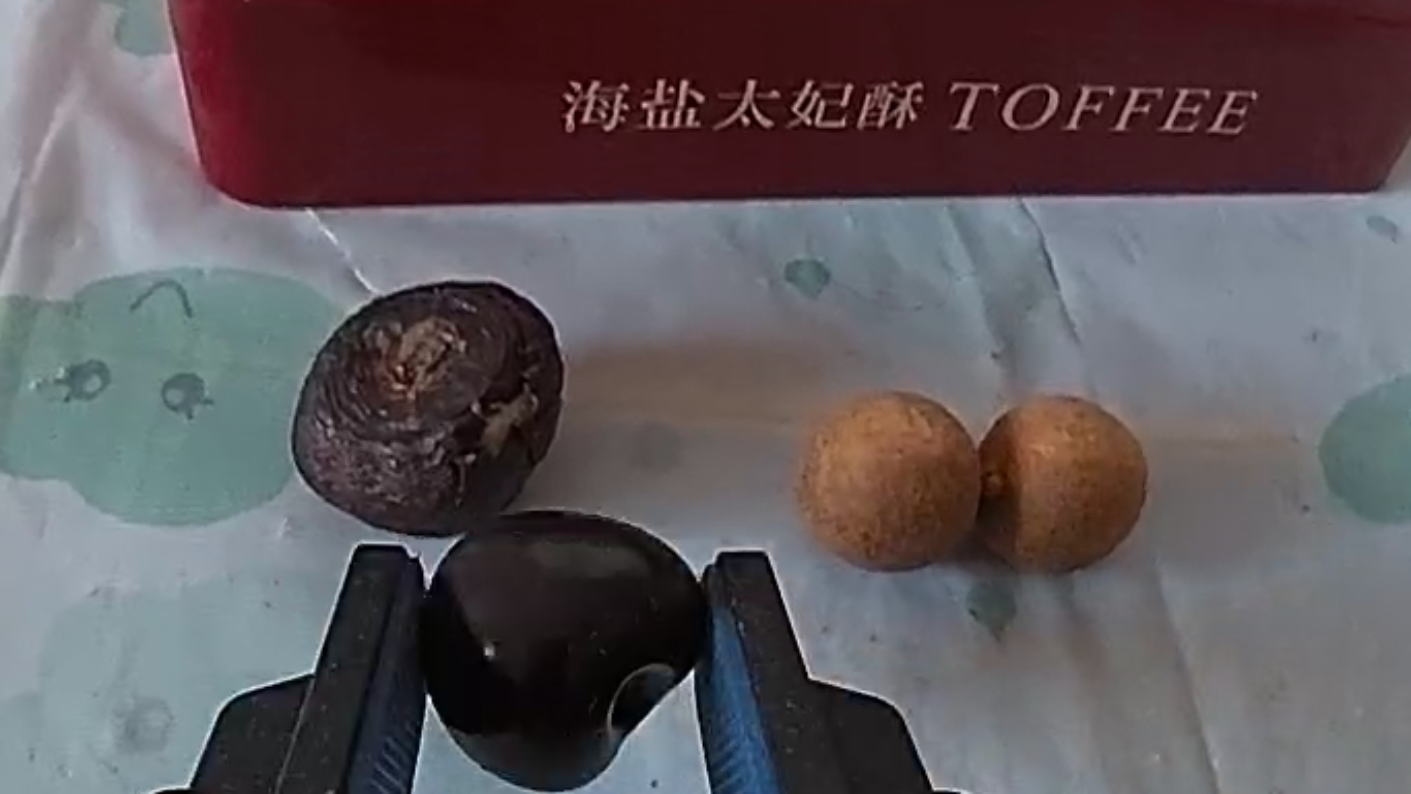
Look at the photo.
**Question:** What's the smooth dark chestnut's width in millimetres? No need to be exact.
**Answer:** 24 millimeters

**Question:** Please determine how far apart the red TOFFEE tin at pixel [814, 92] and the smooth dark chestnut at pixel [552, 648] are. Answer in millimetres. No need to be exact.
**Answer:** 108 millimeters

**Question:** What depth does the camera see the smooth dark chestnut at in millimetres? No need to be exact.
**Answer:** 108 millimeters

